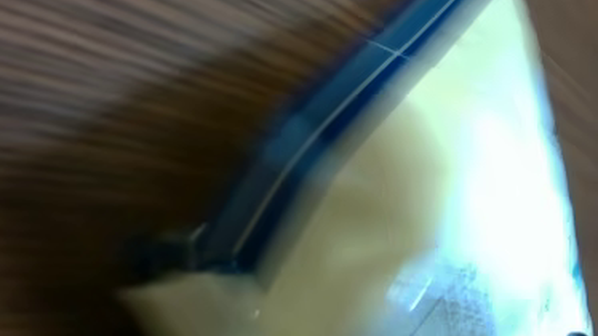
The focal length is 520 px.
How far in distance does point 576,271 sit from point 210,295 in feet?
0.744

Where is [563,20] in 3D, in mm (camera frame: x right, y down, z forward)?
(104, -59, 191)

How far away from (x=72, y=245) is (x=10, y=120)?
20 millimetres

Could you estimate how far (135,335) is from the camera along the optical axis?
9.5cm

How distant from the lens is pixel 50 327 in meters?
0.086

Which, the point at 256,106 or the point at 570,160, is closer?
the point at 256,106

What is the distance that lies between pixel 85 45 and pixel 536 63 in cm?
15.5

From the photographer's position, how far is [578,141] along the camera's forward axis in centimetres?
22.0

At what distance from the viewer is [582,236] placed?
0.802ft

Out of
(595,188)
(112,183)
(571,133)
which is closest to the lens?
(112,183)

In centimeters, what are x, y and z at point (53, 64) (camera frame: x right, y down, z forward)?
(-3.5, -1.5, 8.1)

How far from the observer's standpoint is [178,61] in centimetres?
9.3

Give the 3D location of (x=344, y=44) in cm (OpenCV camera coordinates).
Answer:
(1.1, -2.8, 11.6)

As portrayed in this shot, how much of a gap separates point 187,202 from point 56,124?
25 mm

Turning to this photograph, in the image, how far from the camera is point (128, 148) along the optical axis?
3.52 inches

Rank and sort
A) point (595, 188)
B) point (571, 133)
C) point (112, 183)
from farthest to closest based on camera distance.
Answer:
point (595, 188) > point (571, 133) > point (112, 183)

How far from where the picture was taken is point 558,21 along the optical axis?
0.188 meters

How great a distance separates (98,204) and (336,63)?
56mm

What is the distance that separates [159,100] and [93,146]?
13 mm

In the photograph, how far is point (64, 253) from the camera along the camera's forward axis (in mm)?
86

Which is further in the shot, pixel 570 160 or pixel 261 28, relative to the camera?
pixel 570 160

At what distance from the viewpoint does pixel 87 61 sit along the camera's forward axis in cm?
8.4

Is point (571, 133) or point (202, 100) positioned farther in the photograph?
point (571, 133)
